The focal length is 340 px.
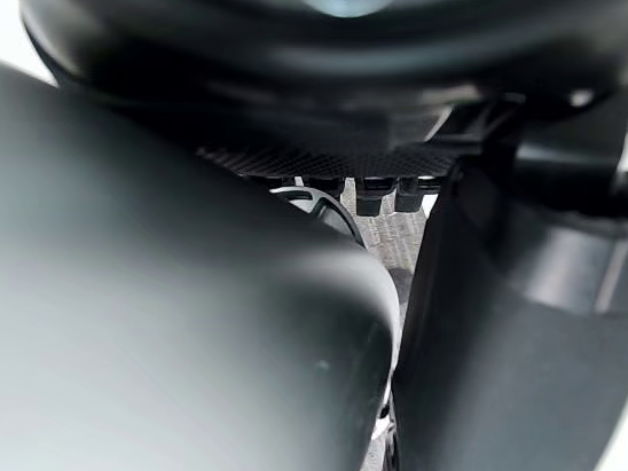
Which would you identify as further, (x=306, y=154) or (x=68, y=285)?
(x=306, y=154)

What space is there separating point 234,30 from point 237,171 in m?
0.042

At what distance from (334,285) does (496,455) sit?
41mm

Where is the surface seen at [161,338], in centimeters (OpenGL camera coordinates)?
(-2.1, -1.4, -4.8)

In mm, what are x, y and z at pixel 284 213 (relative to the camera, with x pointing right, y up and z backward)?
(-6, 5, -76)

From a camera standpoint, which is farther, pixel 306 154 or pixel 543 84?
pixel 306 154

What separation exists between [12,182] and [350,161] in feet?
0.176

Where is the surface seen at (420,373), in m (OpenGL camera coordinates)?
(0.020, -0.025, -0.060)

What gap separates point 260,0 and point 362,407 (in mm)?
72

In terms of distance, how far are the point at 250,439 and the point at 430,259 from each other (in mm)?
42

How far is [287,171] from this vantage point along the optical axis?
3.38 inches

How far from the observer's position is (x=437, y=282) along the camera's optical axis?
5.6 cm

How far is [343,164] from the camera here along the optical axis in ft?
0.253

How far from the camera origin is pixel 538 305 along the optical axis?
1.56 inches

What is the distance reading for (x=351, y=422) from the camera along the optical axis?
2.62 inches

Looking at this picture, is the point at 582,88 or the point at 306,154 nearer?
the point at 582,88

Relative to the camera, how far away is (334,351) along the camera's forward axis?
6.5cm

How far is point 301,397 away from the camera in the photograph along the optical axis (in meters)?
0.058

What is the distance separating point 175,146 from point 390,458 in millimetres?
82

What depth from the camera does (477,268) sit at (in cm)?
4.6

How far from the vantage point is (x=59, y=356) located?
0.136 feet
